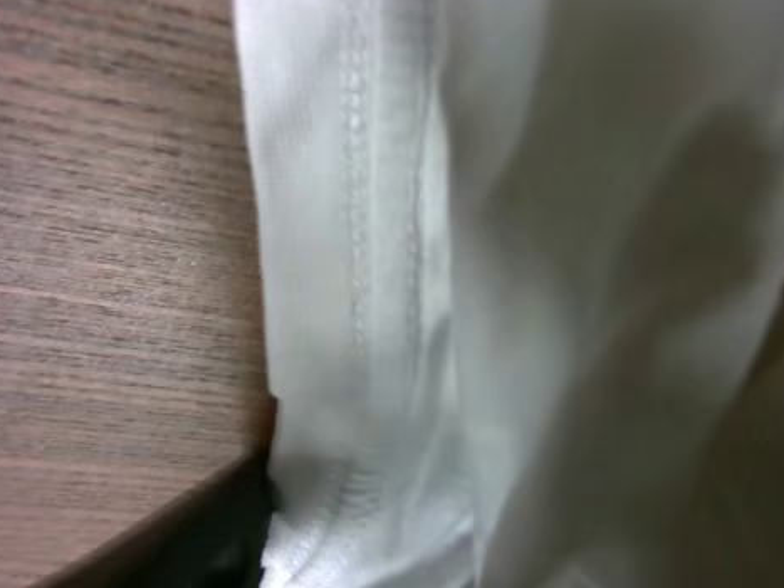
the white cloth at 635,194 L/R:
Right
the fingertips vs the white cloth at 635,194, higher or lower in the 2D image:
Lower
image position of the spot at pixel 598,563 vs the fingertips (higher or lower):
Lower
